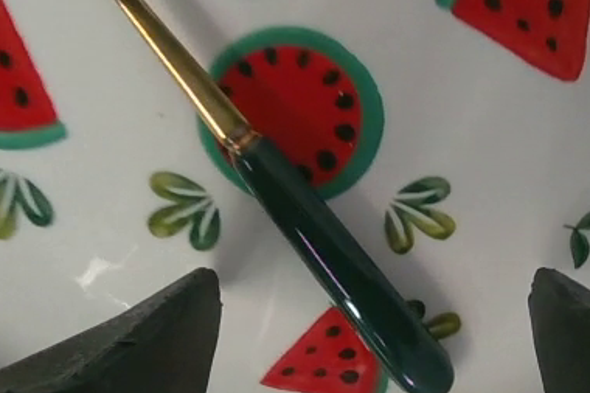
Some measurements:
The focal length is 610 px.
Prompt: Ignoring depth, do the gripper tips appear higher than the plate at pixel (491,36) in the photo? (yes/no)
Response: No.

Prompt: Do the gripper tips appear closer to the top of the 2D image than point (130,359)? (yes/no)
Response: Yes.

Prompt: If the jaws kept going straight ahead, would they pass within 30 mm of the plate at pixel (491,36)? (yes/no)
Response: No.

